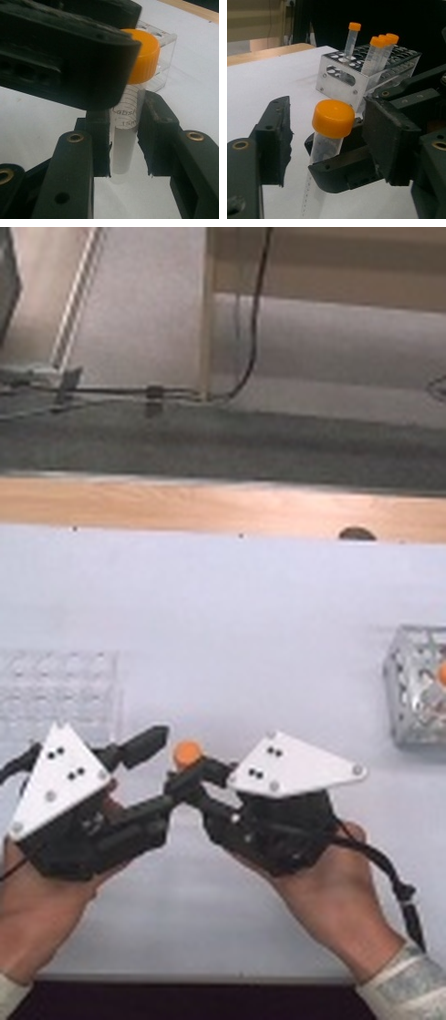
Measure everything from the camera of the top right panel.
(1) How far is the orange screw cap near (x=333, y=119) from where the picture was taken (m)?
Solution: approximately 0.099 m
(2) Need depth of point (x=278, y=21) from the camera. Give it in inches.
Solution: approximately 65.5 in
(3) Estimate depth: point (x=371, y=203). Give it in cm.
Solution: approximately 22.3 cm
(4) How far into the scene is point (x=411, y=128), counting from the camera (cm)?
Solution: approximately 7.7 cm
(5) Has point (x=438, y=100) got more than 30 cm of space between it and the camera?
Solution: no
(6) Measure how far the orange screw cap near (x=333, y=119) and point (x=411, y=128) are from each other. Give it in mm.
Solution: approximately 36 mm
